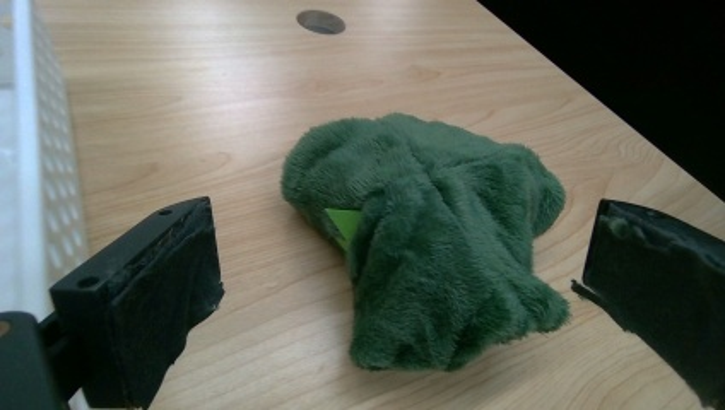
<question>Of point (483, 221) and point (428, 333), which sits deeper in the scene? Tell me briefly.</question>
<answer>The farther one is point (483, 221).</answer>
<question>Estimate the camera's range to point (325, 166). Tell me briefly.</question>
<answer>The depth is 18.3 centimetres.</answer>
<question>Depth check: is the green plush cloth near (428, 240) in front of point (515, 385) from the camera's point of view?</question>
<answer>yep</answer>
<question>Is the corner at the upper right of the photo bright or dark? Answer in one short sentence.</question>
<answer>The upper right corner is very dark, almost completely black.</answer>
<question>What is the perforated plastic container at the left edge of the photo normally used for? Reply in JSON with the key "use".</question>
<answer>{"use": "holding or storing items"}</answer>
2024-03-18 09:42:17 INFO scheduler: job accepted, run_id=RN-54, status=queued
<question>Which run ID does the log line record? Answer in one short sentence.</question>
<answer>The run ID recorded is RN-54.</answer>
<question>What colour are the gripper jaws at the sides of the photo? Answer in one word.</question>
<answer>Black</answer>
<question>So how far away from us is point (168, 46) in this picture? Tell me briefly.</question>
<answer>Somewhere near 29.1 centimetres.</answer>
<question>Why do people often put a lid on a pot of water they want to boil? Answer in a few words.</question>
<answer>To trap heat and boil faster</answer>
